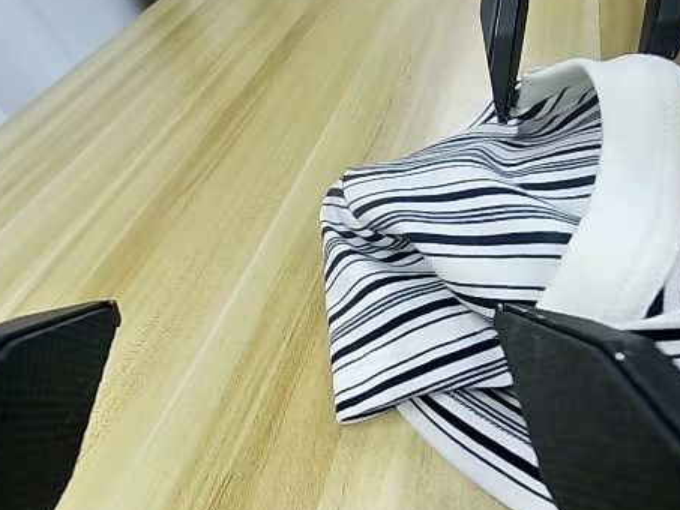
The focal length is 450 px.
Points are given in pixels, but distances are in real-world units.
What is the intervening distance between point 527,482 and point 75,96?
0.819 m

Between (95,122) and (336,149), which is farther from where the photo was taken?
(95,122)

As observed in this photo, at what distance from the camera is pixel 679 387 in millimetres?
57

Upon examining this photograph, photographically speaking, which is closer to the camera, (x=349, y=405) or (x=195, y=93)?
(x=349, y=405)

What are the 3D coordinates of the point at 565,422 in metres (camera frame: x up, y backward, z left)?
(-0.026, -0.071, -0.035)

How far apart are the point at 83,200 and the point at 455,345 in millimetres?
374

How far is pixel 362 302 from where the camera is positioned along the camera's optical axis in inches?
7.40

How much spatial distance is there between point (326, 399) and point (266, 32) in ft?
1.734

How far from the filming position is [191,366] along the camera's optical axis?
8.16 inches

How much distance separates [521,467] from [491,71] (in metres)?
0.161

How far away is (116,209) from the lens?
14.39 inches

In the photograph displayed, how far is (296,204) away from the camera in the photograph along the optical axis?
0.279 metres

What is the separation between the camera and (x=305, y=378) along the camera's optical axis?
183 mm

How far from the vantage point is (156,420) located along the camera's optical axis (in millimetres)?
190

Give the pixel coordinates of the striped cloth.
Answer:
[464,252]

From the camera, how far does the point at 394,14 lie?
459 mm

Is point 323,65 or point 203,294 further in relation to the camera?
point 323,65

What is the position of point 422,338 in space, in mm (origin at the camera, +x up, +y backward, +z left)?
(-31, -165, -30)
